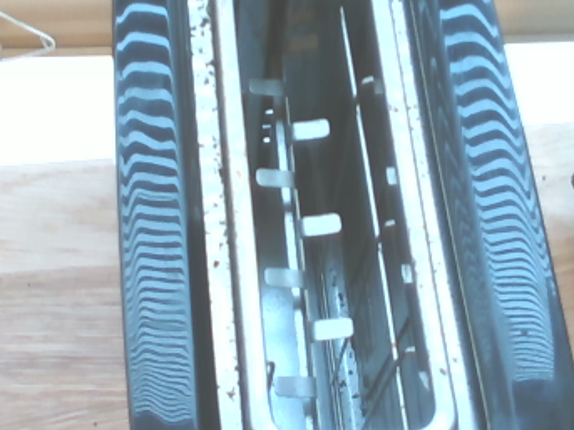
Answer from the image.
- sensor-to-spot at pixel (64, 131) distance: 39.6 cm
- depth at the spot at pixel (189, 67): 22.3 cm
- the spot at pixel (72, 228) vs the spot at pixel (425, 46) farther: the spot at pixel (72, 228)
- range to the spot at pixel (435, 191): 21.8 cm
